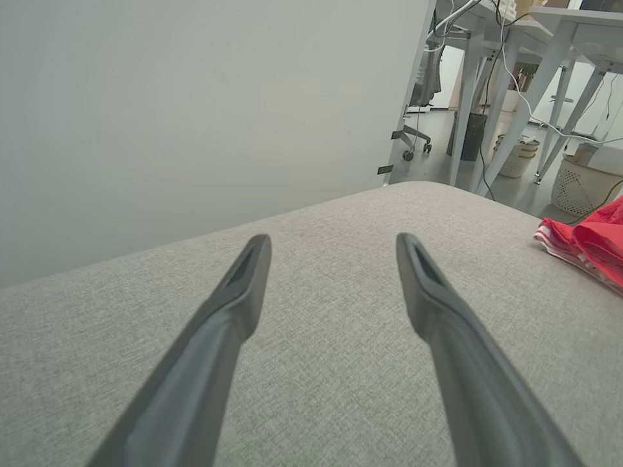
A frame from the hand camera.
- How far back from the lens is the table stand grey desks at (586, 39)?
- About 768 mm.
- Hey, which is nearer the camera, the spot at (204, 105) or the spot at (49, 397)?
- The spot at (49, 397), it seems.
- Depth estimate for the spot at (121, 23), please.
- I'd estimate 356 mm.
- Are the camera and the spot at (262, 339) separated by more than 100 mm? Return a boolean.
- True
- What's the depth to the spot at (343, 144)?
- The depth is 688 mm.
- What's the distance from my viewpoint to the spot at (465, 183)?
- Its depth is about 1410 mm.
- Work out how far the spot at (444, 207) is from the camera's viewpoint.
- 448 mm or so.
